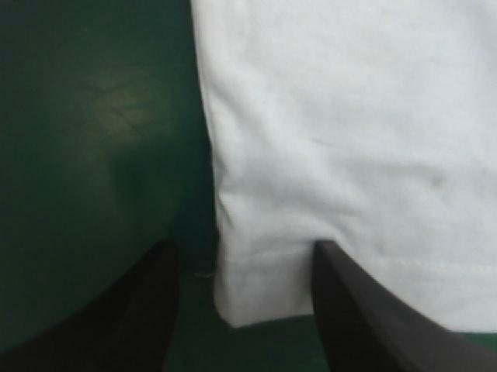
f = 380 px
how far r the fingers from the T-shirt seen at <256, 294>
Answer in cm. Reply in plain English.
Measured at the fingertips, my distance to the T-shirt seen at <256, 294> is 1.1 cm.

